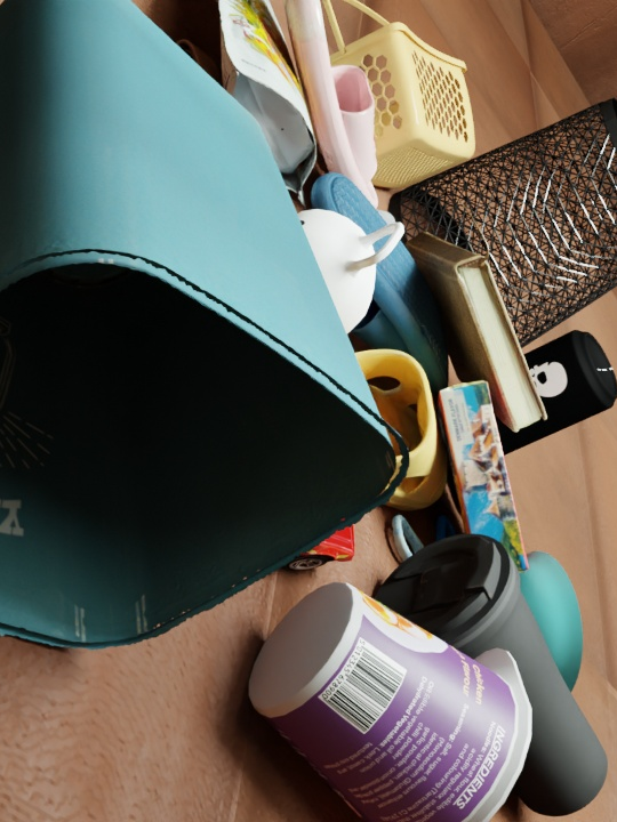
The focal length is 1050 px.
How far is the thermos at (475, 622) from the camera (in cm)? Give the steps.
Edge pixels: (423, 548), (596, 796)
True span across the line of sight ≈ 21.3 cm
Span in the image = √((596 − 423)² + (796 − 548)²) = 302 px
Depth = focal length × true span / span in the image = 1050 × 21.3 / 302 = 74.1 cm
